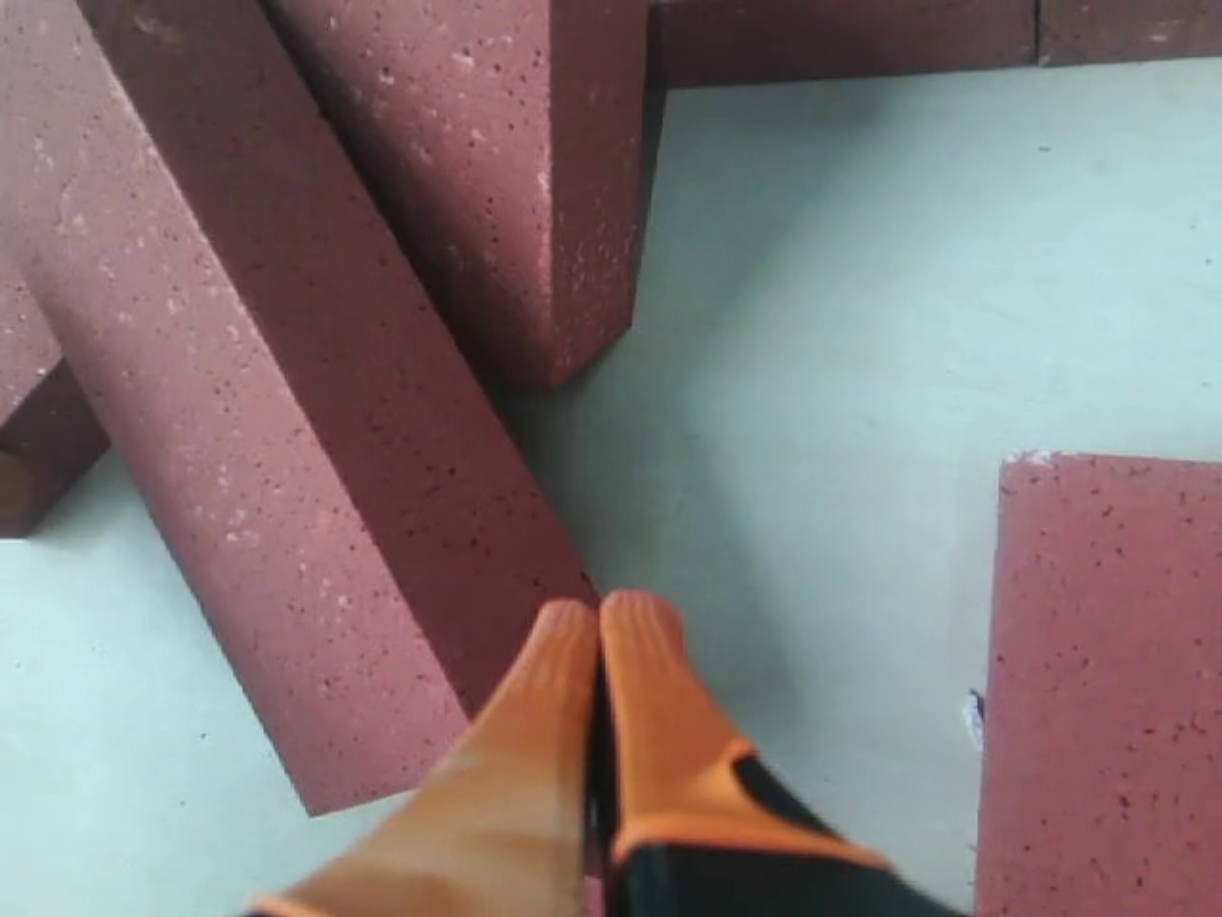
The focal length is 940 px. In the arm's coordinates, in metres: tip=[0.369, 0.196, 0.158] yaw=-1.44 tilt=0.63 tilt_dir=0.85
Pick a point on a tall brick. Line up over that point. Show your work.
Tall brick: pixel (485, 119)
Spot straight below the gripper: (851, 587)
Gap right in the picture ≈ -0.075 m
Gap up in the picture ≈ 0.121 m
Picture right, in the arm's axes = (cos(yaw), sin(yaw)) = (cos(-1.44), sin(-1.44)) = (0.130, -0.991)
Picture up, in the arm's axes = (-sin(yaw), cos(yaw)) = (0.991, 0.130)
Move = gap right × picture right + gap up × picture up = -0.075 × (0.130, -0.991) + 0.121 × (0.991, 0.130) = (0.110, 0.090) m
Target = tip + move = (0.369, 0.196) + (0.110, 0.090) = (0.479, 0.286) m
Distance to move = √(0.110² + 0.090²) = 0.142 m
Lined up before moving (within 0.02 m)? 0.142 ≥ 0.02, so no
